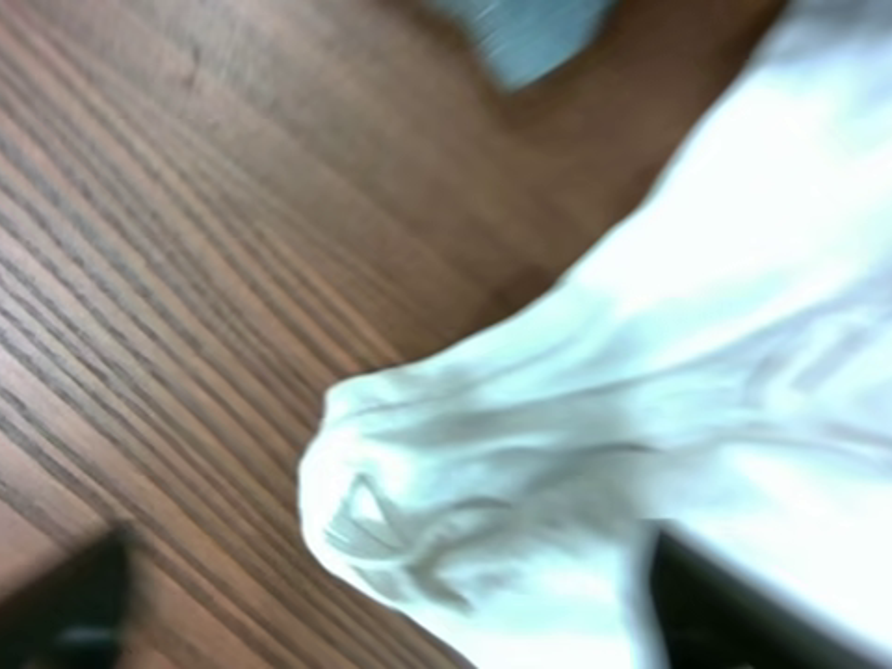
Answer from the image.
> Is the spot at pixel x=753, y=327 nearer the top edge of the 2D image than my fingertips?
Yes.
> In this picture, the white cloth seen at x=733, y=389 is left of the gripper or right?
Right.
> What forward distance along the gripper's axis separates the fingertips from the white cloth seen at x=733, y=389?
Around 7.8 centimeters.
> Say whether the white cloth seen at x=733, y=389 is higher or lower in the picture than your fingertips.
Higher.
